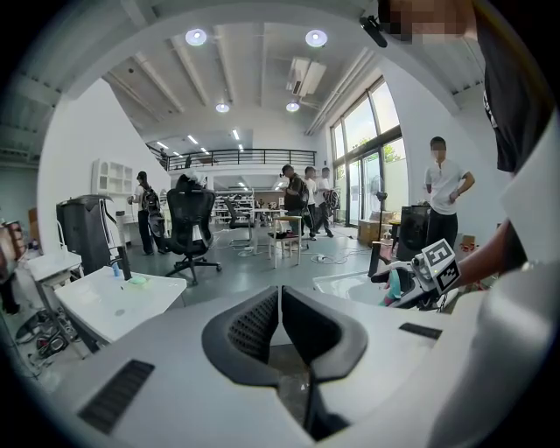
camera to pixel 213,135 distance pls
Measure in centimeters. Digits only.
593.0
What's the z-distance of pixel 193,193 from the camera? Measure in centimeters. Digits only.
116.0
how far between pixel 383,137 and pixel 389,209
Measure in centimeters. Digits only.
197.1
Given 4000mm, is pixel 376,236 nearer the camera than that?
yes
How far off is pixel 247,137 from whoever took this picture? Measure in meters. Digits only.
6.331
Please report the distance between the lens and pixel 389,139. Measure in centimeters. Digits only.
251.1
